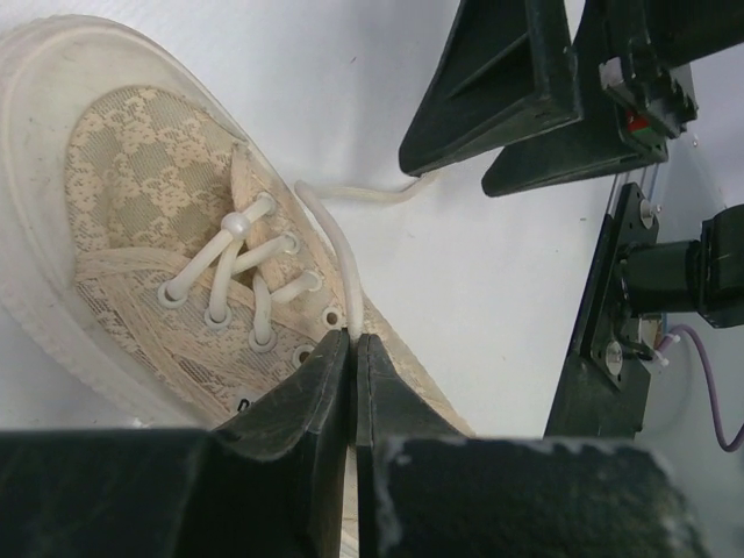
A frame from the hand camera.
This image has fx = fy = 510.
From the end effector fingertips to the shoe at (136, 192) it is 3.5 in.
